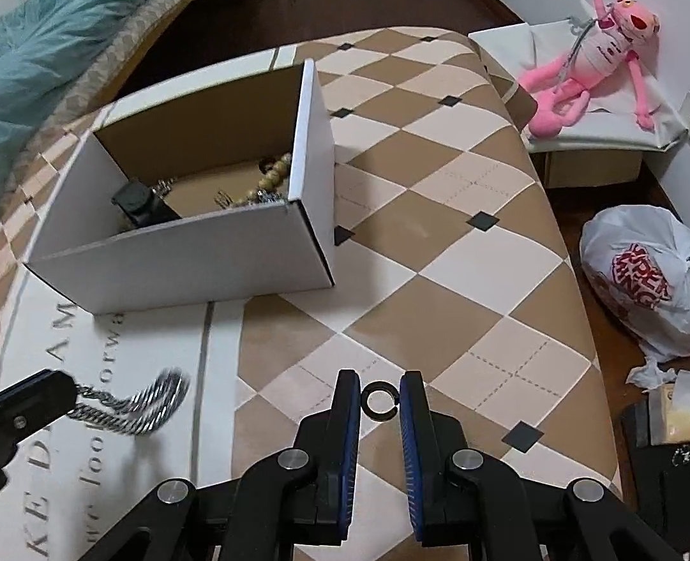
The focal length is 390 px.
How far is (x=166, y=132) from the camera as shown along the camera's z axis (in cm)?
25.0

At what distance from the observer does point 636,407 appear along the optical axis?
1.595ft

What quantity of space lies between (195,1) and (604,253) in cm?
258.9

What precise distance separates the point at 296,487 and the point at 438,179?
0.21 metres

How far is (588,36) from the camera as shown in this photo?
1.830 ft

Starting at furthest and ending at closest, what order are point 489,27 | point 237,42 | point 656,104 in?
point 237,42
point 489,27
point 656,104

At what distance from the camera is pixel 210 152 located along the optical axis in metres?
0.27

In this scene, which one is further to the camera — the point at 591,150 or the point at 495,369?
the point at 591,150

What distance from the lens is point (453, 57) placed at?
306 millimetres

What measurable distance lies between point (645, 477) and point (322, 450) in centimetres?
64.1

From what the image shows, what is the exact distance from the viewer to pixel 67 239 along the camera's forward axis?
21.5cm

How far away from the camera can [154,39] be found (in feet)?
2.82

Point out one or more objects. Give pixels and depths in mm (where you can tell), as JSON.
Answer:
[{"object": "pink plush toy", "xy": [591, 59], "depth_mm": 566}, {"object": "round table", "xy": [445, 244], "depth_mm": 212}, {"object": "white plastic bag", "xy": [648, 288], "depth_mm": 436}, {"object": "small dark ring", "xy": [378, 399]}]

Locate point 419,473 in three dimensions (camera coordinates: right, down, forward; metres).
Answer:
(0.016, 0.042, 0.078)

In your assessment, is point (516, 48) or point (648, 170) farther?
point (516, 48)

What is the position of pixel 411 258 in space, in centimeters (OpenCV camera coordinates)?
(3.6, -1.2, 21.2)

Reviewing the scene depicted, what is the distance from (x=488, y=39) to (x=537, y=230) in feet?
2.58

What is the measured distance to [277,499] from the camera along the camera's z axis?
0.07 m
